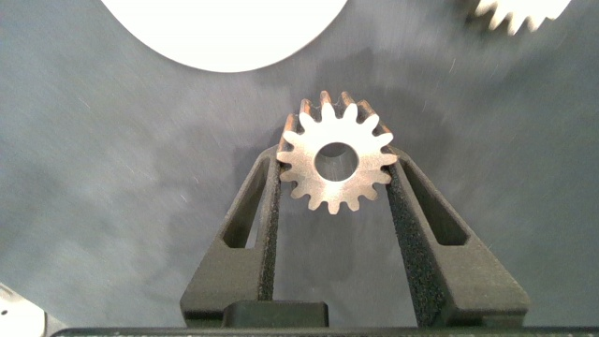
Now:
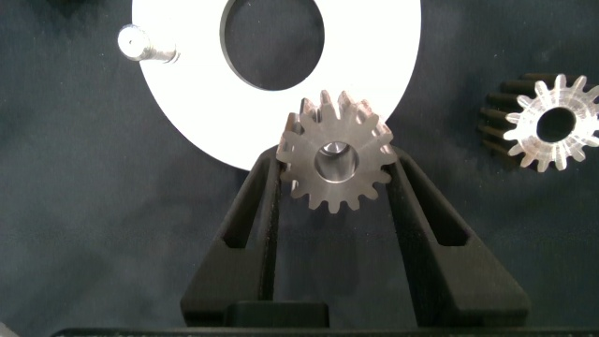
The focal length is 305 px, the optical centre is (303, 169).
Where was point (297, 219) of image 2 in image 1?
[252, 120]
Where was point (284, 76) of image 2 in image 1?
out of view
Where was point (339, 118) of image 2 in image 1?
moved
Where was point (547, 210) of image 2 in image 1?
[524, 96]
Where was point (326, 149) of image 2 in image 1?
moved
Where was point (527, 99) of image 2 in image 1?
out of view
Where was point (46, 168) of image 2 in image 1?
out of view
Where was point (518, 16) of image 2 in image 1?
out of view
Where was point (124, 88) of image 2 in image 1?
out of view
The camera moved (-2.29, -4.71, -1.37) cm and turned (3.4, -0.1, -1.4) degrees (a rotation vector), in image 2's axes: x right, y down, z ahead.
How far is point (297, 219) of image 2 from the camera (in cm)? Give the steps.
Same point in image 1: (252, 120)
Lens distortion: small
Corrected for the turn = (252, 120) rotated by (-3.4, 0.1, 1.4) degrees = (254, 137)
Shift in y = 137 - 219 = -82 px
Pixels from centre = 137 - 169 = -32 px
Depth = (focal length · move down - pixels from centre · move ahead) / shift = (305 · (-4.71) - (-32) · (-1.37)) / (-82) = (-1436.55 - 43.84) / (-82) = -1480.39 / (-82) = 18.1 cm
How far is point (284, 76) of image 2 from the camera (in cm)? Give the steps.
Same point in image 1: out of view, so can't triangulate
Depth by eye ≈ 15.7 cm
